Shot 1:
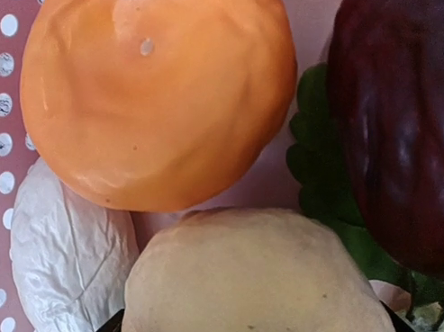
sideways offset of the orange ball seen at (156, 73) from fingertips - left 1.9cm
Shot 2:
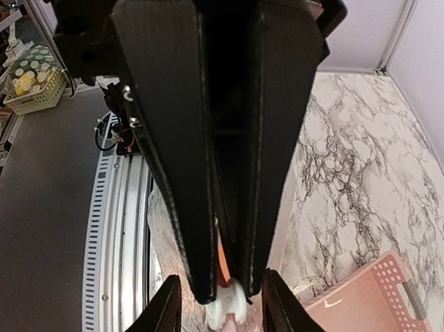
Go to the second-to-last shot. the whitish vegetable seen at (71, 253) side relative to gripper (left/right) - left
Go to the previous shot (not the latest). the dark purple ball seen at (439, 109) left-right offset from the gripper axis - right 3.2cm
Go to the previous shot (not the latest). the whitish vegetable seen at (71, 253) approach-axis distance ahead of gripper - 0.6cm
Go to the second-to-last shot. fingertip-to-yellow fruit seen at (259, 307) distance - 4.1cm
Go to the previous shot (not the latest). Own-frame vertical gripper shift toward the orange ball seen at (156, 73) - up
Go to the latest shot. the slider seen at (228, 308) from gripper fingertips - 3.0cm
